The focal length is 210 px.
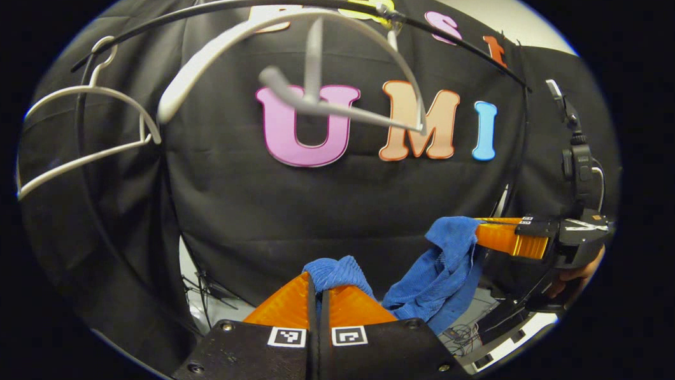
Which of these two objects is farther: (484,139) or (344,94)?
(484,139)

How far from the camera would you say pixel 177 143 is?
1.607ft

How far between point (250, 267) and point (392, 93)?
0.87 m

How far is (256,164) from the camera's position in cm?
57.2

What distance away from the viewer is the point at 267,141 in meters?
0.55

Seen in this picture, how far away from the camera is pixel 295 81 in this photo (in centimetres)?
51.0

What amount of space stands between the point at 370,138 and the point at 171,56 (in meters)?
0.78

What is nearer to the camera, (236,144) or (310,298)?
(310,298)

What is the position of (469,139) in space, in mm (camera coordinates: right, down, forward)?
(519, -213, 648)

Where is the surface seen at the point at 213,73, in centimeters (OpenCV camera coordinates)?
(-38.4, -42.1, 45.3)

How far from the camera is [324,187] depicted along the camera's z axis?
62.7 centimetres

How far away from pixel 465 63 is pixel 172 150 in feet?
3.81

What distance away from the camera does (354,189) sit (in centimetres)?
64.3

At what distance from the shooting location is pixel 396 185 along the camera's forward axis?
65.5cm

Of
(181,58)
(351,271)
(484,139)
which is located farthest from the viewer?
(484,139)

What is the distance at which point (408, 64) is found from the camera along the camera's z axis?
0.52 m

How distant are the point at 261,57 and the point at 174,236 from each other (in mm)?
771

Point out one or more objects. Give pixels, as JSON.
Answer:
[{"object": "blue garment", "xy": [438, 271]}, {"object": "bare white hanger", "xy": [314, 64]}, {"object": "black rail", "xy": [465, 44]}]
